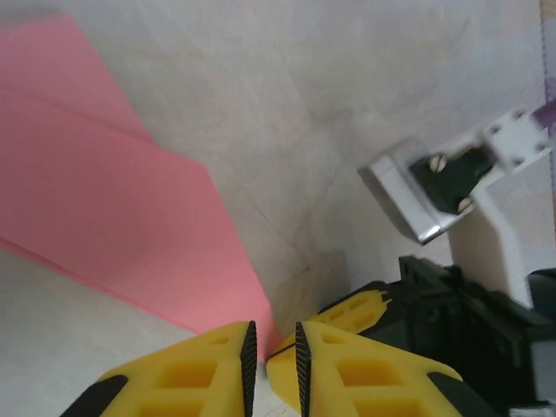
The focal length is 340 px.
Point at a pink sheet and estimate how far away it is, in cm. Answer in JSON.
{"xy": [122, 215], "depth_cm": 12.6}
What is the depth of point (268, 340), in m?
0.166
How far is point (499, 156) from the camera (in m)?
0.124
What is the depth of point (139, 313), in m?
0.129
